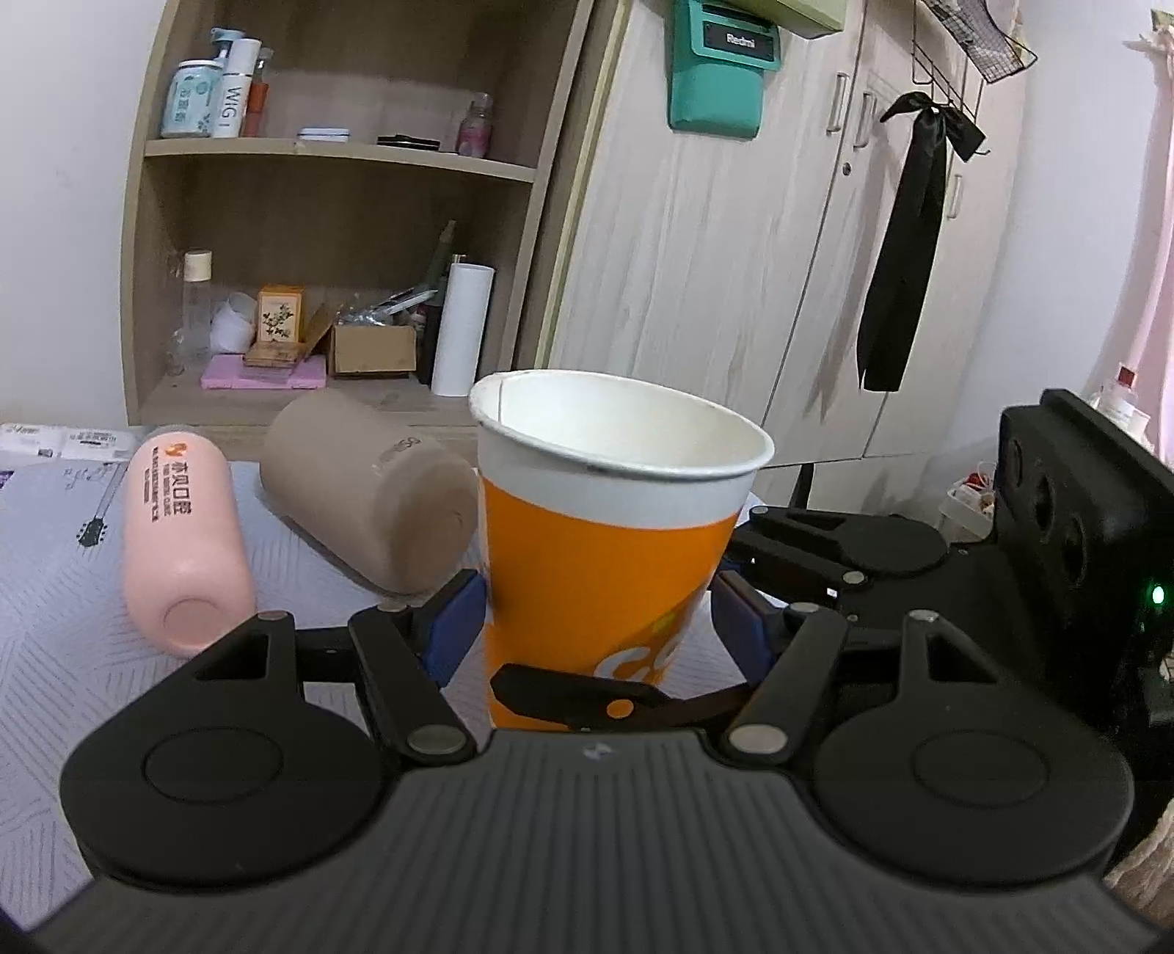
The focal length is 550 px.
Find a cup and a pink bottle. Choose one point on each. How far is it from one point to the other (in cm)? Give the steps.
Cup: at (613, 485), depth: about 11.2 cm
Pink bottle: at (189, 591), depth: about 16.0 cm
Offset across the image: about 16.2 cm
Depth offset = 16.0 - 11.2 = 4.8 cm
Total distance = sqrt(offset across the image^2 + depth offset^2) = sqrt(16.2^2 + 4.8^2) = 16.9 cm
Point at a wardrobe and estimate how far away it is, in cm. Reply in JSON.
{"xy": [719, 266], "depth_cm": 67.4}
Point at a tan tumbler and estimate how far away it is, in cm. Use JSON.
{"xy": [376, 492], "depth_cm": 22.6}
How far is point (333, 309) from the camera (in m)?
0.782
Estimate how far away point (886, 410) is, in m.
1.039
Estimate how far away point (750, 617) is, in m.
0.113
